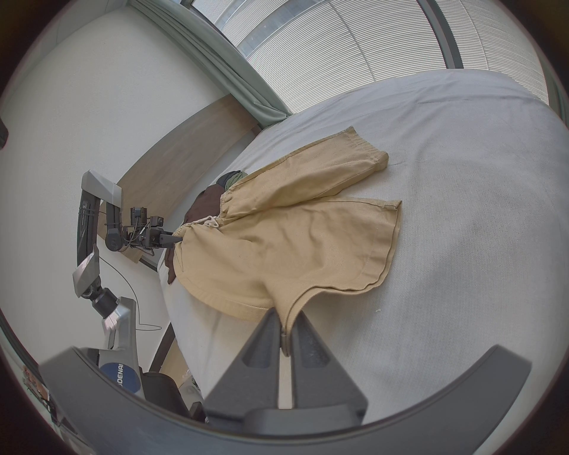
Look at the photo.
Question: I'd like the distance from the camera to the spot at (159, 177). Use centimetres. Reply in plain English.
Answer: Its depth is about 78.3 cm.

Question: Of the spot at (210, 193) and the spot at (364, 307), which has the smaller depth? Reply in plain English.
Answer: The spot at (364, 307) is the nearer one.

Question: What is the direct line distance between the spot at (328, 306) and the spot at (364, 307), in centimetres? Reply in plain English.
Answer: My estimate is 3.7 cm.

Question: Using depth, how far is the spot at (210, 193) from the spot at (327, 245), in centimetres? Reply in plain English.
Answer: ~58.7 cm

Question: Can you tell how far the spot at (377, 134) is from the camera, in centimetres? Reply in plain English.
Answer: Somewhere near 27.8 cm.

